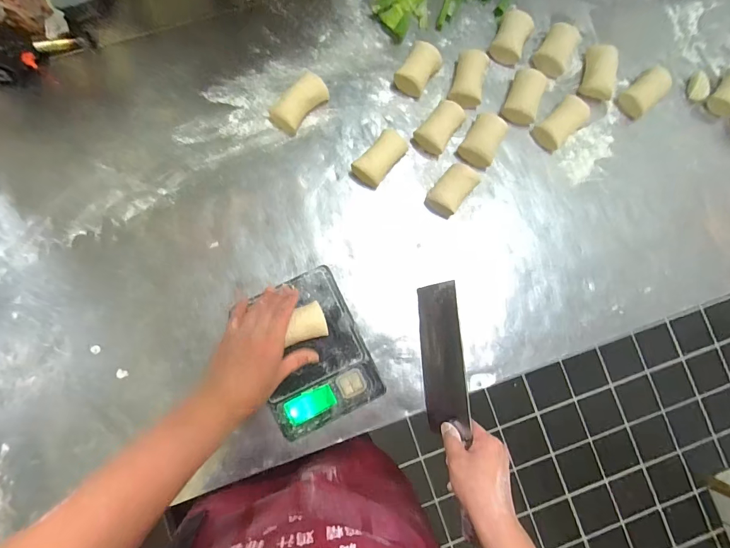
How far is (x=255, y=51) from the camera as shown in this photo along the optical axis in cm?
59.7

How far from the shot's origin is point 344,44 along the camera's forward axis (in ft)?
1.976

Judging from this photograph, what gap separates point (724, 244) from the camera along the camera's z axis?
23.18 inches

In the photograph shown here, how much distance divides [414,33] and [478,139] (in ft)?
0.720

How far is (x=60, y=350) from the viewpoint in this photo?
1.738 feet

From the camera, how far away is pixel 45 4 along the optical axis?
1.796 ft

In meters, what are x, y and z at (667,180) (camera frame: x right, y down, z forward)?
(0.488, -0.150, 0.596)

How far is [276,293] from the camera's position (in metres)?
0.470

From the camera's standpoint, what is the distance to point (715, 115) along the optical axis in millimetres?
611

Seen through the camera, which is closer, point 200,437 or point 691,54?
point 200,437

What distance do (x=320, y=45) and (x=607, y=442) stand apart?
1.447 metres

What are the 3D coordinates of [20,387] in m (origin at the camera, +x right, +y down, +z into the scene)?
(-0.475, 0.158, 0.514)

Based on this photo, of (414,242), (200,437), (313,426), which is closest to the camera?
(200,437)

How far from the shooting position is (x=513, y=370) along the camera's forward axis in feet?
1.826

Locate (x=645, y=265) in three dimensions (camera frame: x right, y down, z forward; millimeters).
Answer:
(446, -13, 586)

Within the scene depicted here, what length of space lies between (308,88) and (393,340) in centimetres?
39.3

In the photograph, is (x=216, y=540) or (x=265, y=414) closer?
(x=216, y=540)

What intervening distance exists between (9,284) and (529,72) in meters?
0.830

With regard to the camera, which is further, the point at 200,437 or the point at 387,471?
the point at 387,471

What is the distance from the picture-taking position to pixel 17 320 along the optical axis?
1.718 ft

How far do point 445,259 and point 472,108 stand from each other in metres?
0.248

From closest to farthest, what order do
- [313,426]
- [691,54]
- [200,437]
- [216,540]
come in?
[200,437], [216,540], [313,426], [691,54]

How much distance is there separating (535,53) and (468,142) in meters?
0.198
